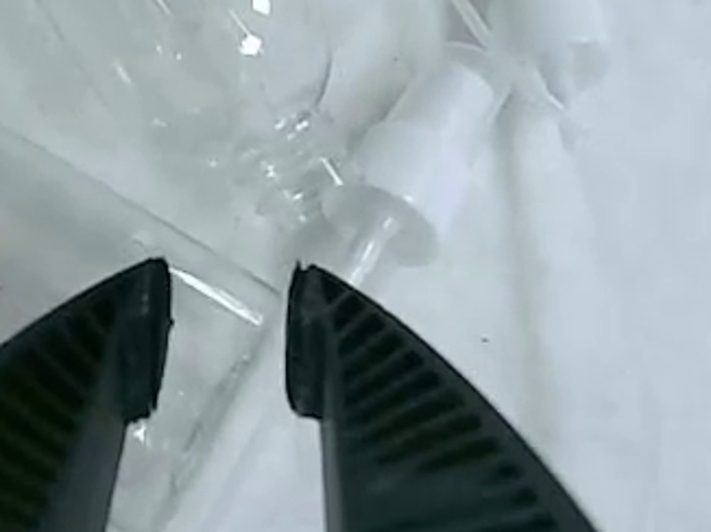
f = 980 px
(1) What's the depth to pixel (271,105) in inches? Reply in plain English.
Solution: Looks like 8 inches.
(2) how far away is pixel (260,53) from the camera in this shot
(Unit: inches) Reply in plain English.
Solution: Around 8 inches.
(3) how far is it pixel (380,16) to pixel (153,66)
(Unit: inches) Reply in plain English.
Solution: About 2 inches apart.
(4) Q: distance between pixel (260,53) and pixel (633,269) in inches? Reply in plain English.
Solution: Straight line: 3 inches.
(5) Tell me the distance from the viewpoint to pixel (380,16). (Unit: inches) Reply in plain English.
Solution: 8 inches.
